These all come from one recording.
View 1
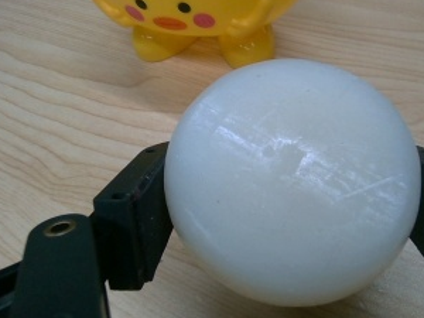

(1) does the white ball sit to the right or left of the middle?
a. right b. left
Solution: a
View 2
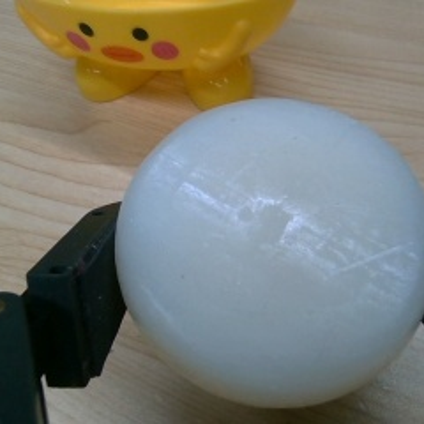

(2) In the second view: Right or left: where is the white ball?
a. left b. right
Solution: b
